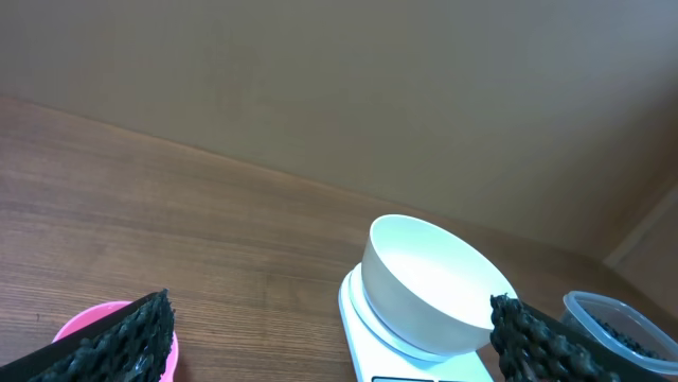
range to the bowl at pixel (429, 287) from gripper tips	350 millimetres
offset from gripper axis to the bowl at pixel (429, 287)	right 109 millimetres, down 215 millimetres
